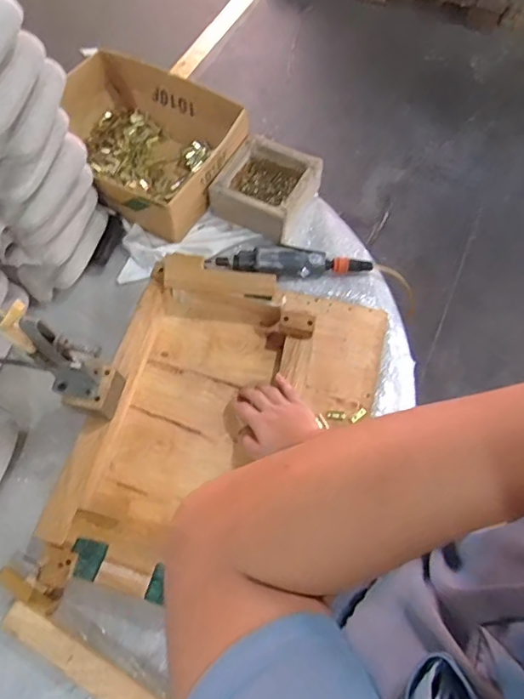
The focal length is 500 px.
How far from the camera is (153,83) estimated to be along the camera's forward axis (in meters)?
1.071

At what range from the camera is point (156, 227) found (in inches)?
38.03

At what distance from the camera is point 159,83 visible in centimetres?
106.5

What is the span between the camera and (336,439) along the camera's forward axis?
0.257 meters

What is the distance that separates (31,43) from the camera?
0.682m

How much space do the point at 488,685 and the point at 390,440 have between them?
136 millimetres

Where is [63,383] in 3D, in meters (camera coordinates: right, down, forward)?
(-0.292, 0.049, 0.734)

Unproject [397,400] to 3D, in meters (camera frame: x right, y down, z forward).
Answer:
(0.227, 0.085, 0.837)

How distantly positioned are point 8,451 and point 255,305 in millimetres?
456

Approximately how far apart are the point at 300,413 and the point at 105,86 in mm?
872

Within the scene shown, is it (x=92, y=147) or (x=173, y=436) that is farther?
(x=92, y=147)

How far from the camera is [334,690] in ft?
0.672

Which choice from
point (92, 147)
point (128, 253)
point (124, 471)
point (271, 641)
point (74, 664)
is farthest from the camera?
point (92, 147)

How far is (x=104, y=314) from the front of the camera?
919 mm

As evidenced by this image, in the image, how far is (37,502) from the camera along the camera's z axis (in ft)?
2.603

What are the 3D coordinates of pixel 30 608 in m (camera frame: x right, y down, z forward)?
(-0.316, 0.353, 0.681)

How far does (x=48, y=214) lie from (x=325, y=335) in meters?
0.491

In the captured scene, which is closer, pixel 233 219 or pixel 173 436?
pixel 173 436

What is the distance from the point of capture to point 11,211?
75.0 cm

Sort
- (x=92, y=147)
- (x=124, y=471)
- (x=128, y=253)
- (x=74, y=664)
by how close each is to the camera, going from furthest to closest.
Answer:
(x=92, y=147) > (x=128, y=253) > (x=124, y=471) > (x=74, y=664)

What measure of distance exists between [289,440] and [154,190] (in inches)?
24.09

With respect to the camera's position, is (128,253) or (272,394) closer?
(272,394)

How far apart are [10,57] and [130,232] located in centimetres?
38.6
